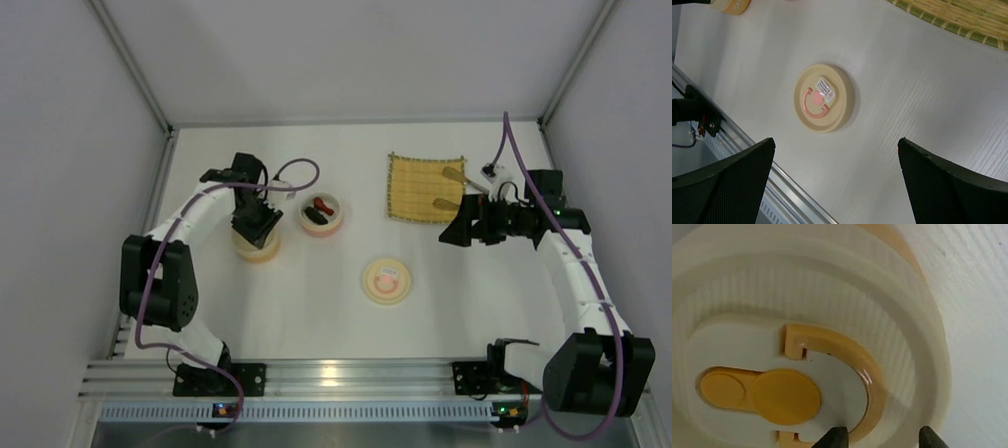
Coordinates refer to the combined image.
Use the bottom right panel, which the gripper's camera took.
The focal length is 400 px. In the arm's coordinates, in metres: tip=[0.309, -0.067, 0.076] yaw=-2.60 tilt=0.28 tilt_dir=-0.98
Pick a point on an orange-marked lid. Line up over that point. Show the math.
Orange-marked lid: at (782, 375)
Spot straight below the gripper: (880, 436)
Offset right in the image ≈ -0.033 m
Offset up in the image ≈ 0.028 m
Image right, in the arm's axes = (cos(yaw), sin(yaw)) = (cos(-2.60), sin(-2.60)) = (-0.857, -0.516)
Image up, in the arm's axes = (-sin(yaw), cos(yaw)) = (0.516, -0.857)
Move = offset right · image right + offset up · image up = -0.033 · (-0.857, -0.516) + 0.028 · (0.516, -0.857) = (0.043, -0.007) m
Goal = tip + move = (0.309, -0.067) + (0.043, -0.007) = (0.352, -0.074) m
Length of the move = √(0.043² + (-0.007)²) = 0.044 m
Lined up before the move (within 0.02 m)? 0.044 ≥ 0.02, so no
